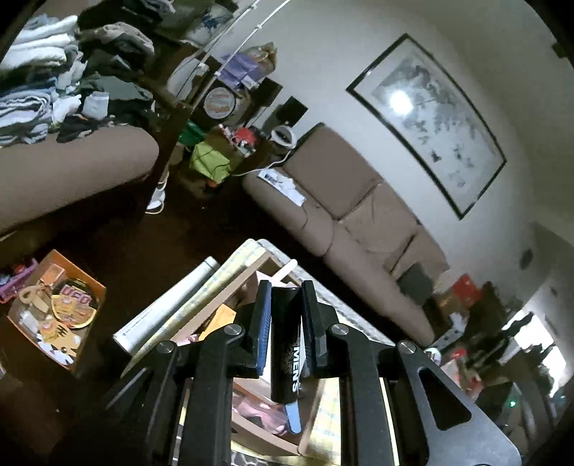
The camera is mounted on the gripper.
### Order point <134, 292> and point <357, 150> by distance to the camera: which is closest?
Point <134, 292>.

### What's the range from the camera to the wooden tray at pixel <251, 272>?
0.43 m.

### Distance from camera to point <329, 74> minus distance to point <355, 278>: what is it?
0.30 m.

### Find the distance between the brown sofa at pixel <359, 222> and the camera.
1.62 m.

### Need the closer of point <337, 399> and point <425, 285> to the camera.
Point <337, 399>.

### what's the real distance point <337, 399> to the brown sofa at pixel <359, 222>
1.37 m.

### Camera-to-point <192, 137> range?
1.32 m.

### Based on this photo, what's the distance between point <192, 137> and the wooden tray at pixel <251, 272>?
1.27 m.

